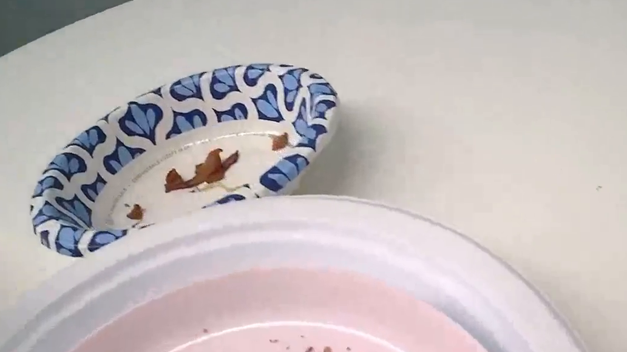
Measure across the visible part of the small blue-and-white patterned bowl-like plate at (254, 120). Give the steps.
Physical size: about 17.7 cm
Opposite edges: (31, 198), (337, 101)
Size in pixels = sqrt((337 - 31)^2 + (198 - 101)^2) = 321 px
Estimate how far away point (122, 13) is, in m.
0.685
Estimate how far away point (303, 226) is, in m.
0.245
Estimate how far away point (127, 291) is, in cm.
24.6
